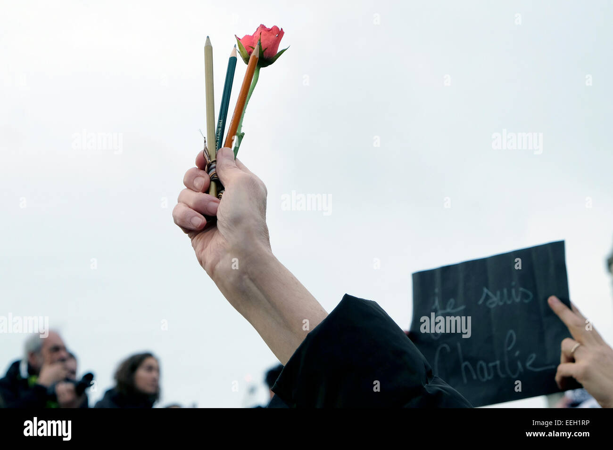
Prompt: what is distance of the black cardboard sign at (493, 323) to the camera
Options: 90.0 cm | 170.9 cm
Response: 170.9 cm

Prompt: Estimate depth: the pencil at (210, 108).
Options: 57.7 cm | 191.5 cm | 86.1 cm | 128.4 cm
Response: 86.1 cm

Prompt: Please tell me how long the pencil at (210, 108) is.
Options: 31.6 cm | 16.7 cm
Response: 16.7 cm

